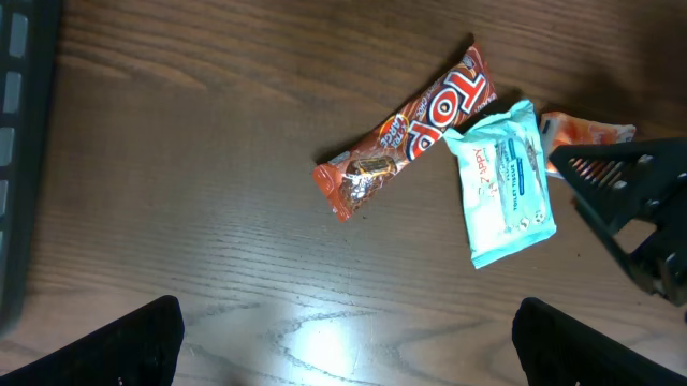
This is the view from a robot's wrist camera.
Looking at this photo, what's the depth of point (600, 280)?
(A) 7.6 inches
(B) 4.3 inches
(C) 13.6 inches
(C)
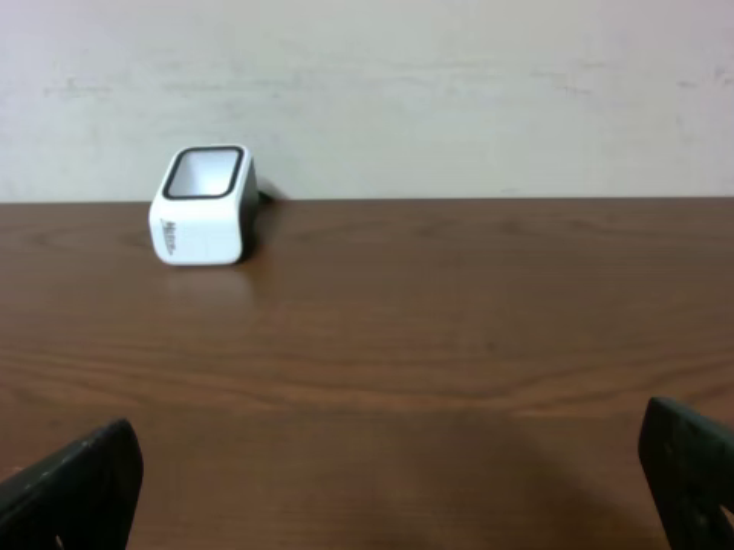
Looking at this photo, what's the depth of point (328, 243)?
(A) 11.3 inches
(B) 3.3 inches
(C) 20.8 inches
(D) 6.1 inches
(C)
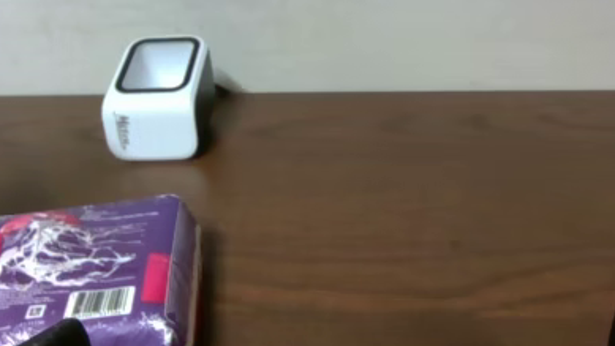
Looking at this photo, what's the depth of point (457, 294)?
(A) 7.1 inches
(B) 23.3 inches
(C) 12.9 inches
(C)
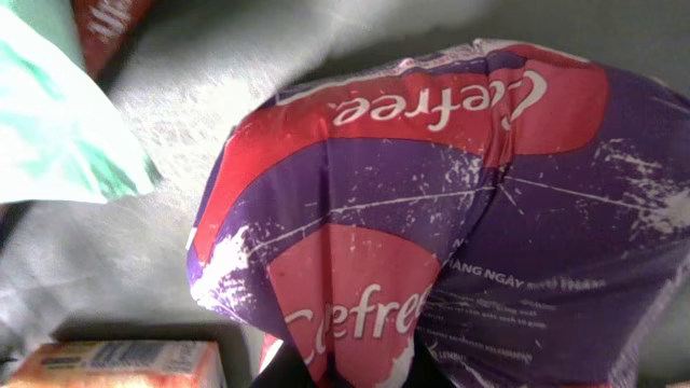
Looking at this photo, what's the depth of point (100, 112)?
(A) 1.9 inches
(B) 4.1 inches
(A)
